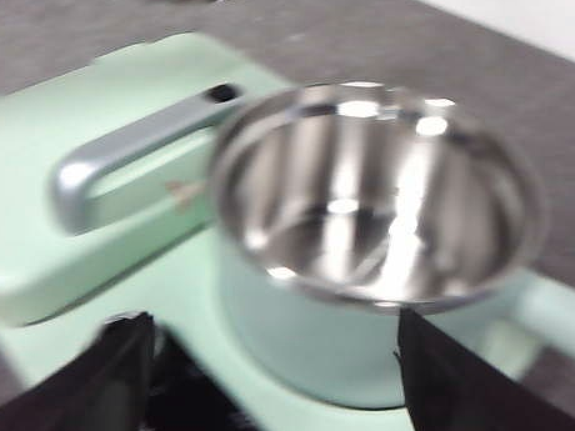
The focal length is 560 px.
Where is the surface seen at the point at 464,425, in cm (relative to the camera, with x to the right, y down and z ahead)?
(2.7, 3.2, 9.0)

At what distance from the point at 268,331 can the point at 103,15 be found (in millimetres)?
550

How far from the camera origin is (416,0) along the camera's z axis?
2.425 feet

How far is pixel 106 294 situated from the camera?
1.036ft

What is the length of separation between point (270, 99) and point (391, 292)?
12.5 cm

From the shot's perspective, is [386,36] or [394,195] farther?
[386,36]

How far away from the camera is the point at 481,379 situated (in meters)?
0.092

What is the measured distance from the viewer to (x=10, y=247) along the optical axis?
29.4 centimetres

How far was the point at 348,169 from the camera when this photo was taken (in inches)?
13.39

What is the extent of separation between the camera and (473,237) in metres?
0.292

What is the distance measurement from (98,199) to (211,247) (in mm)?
73

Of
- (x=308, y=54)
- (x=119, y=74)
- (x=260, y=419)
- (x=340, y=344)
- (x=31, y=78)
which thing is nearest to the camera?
(x=340, y=344)

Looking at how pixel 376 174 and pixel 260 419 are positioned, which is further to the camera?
pixel 376 174

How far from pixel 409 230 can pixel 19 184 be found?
9.02 inches

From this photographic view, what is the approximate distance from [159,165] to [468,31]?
19.55 inches

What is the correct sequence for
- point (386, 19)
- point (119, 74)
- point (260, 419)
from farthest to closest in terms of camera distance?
point (386, 19), point (119, 74), point (260, 419)

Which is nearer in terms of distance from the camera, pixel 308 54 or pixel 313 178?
pixel 313 178

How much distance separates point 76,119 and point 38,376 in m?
0.174

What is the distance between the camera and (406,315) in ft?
0.389

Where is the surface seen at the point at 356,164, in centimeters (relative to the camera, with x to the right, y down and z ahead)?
(4.2, -3.1, 33.8)

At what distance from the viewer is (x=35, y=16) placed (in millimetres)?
662

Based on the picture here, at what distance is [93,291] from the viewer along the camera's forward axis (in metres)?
0.316

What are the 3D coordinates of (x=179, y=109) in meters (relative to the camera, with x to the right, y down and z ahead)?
(-0.063, -0.062, 0.325)
